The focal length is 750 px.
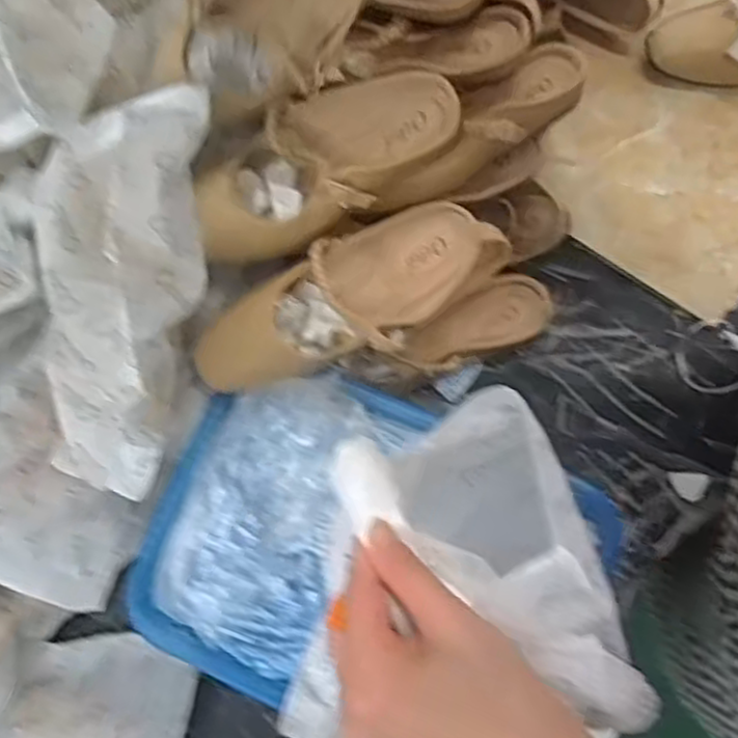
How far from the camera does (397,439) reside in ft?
1.954

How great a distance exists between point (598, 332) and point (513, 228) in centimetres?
12.1

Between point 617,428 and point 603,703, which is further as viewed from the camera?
point 617,428

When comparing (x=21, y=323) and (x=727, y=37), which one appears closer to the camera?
(x=21, y=323)

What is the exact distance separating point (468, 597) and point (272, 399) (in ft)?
0.929

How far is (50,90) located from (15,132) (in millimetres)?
34

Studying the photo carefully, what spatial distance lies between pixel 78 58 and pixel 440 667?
40.8 cm

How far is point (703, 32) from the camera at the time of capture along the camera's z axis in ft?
2.195

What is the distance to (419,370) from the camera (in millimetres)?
647

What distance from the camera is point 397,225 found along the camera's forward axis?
0.542 meters

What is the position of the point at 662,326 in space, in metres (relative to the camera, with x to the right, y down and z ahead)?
(0.262, -0.041, 0.674)

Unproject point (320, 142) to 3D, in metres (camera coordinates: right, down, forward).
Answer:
(-0.035, -0.165, 0.527)

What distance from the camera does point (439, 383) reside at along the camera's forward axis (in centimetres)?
68.1

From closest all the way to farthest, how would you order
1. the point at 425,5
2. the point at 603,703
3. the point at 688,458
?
the point at 603,703
the point at 425,5
the point at 688,458

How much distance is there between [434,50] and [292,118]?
0.137m

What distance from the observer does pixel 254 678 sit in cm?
57.6

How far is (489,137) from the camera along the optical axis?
1.761 ft

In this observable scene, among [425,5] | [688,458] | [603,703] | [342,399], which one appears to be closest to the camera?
[603,703]

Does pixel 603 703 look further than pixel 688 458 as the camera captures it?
No

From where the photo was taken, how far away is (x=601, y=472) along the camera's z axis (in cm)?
66.0

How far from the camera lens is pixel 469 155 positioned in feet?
1.785

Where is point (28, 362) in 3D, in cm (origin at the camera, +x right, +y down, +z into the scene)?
(-24.4, -0.6, 53.1)

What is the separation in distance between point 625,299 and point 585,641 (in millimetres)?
400
